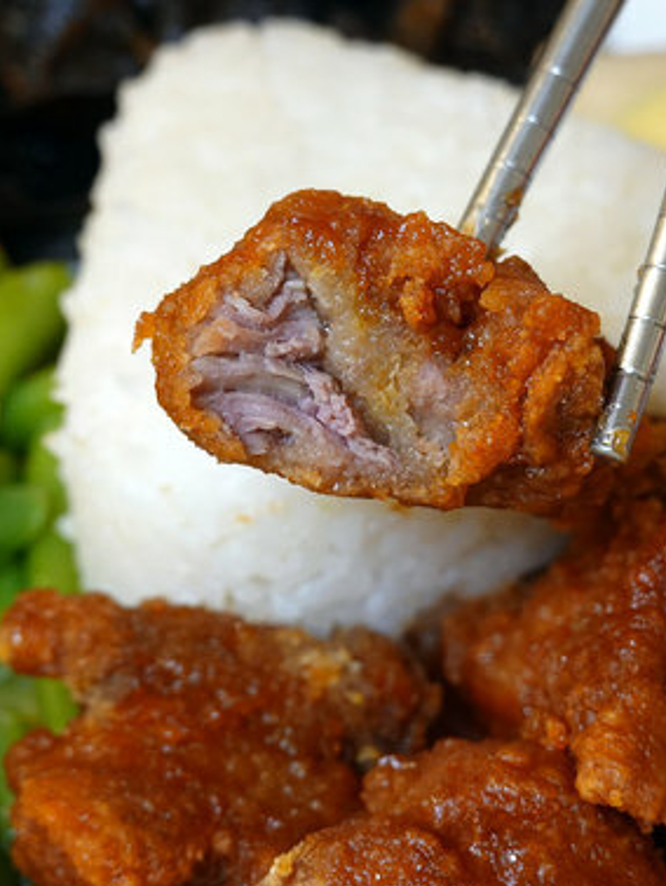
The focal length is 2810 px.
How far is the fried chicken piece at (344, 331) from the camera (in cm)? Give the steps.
Edges: (133, 339), (598, 463)
Real size ≈ 6.0 cm
Apparent size = √((598 - 133)² + (463 - 339)²) = 481 px
Depth = focal length · real size / apparent size = 2810 · 6.0 / 481 = 35.1 cm
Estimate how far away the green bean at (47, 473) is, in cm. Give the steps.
Edges: (40, 432), (57, 514)
Real size ≈ 1.2 cm
Apparent size = √((57 - 40)² + (514 - 432)²) = 84 px
Depth = focal length · real size / apparent size = 2810 · 1.2 / 84 = 40.1 cm
